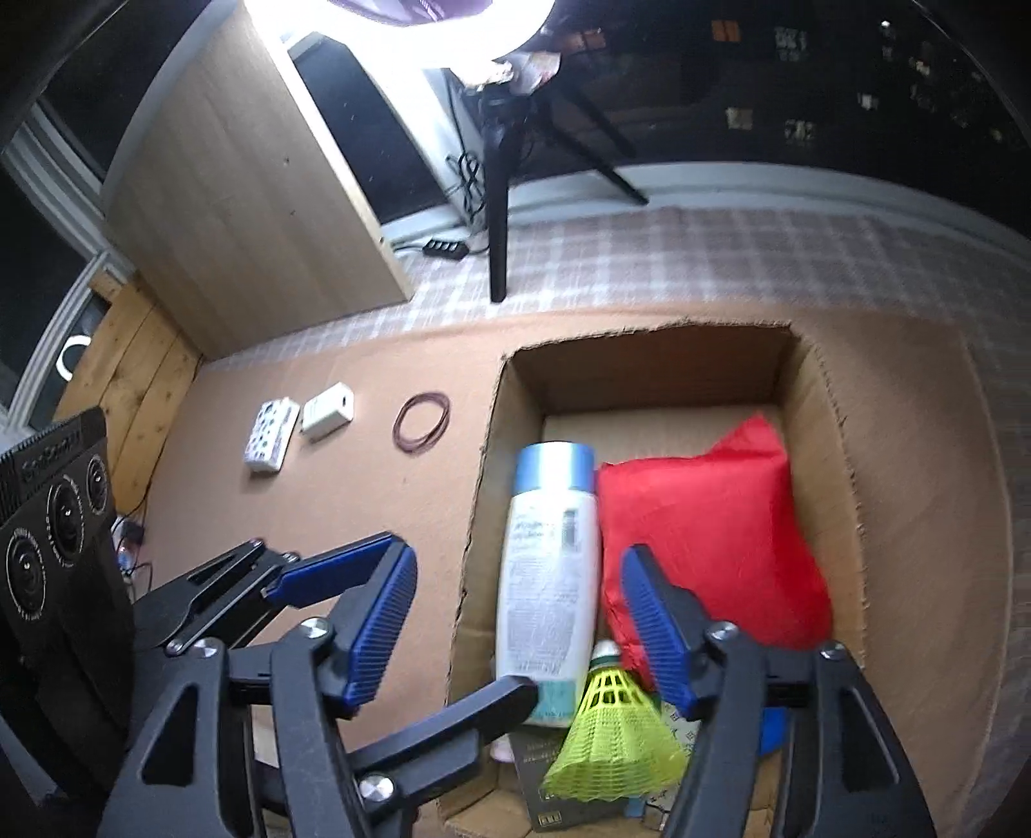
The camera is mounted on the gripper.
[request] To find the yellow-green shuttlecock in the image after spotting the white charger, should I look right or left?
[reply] right
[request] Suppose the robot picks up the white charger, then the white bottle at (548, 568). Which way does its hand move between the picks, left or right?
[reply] right
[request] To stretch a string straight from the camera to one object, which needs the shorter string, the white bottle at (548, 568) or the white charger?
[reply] the white bottle
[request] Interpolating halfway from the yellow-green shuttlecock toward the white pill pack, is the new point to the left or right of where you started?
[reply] left
